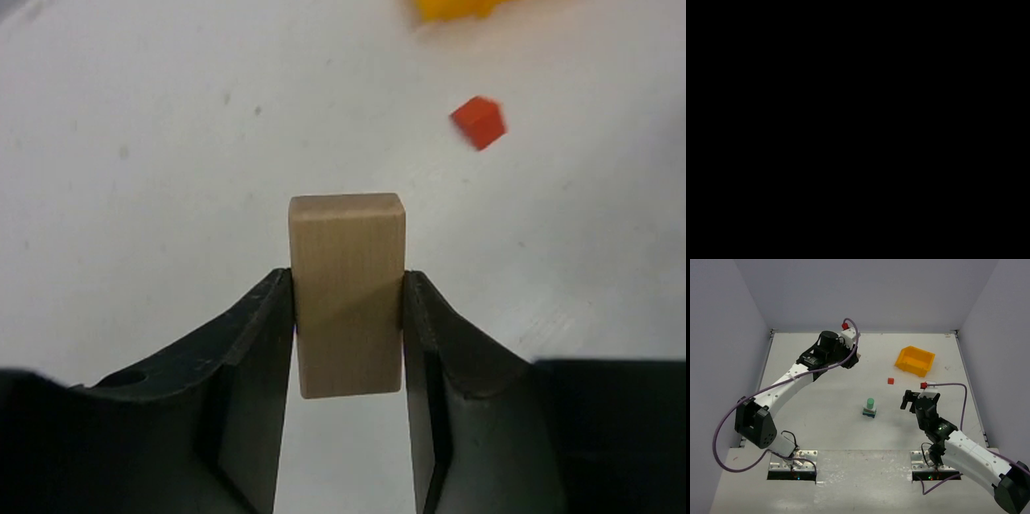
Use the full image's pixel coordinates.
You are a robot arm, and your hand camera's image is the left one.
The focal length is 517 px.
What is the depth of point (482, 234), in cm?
39.9
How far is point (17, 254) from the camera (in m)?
0.378
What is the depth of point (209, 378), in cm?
7.2
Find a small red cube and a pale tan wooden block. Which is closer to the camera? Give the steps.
Small red cube: at (478, 121), depth ≈ 40.1 cm
Pale tan wooden block: at (346, 292), depth ≈ 14.0 cm
Compare the depths: 14.0 < 40.1
Closer to the camera: pale tan wooden block
